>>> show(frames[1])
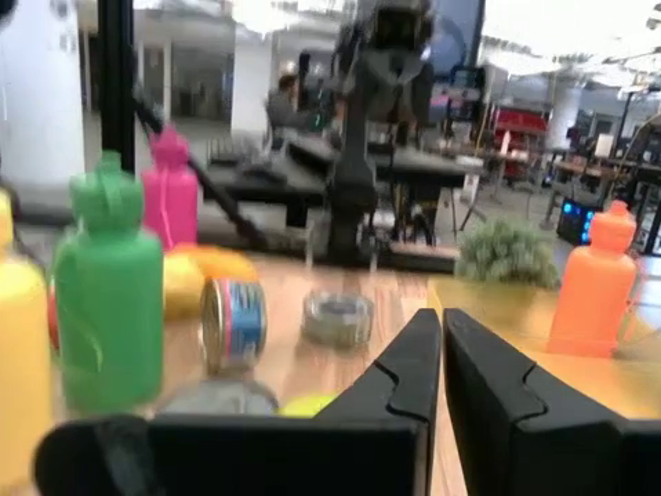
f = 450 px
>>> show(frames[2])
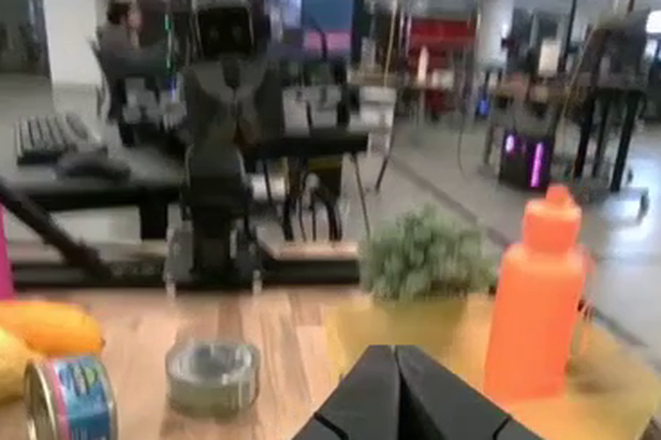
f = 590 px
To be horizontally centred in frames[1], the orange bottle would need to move left.
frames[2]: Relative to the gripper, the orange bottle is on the right.
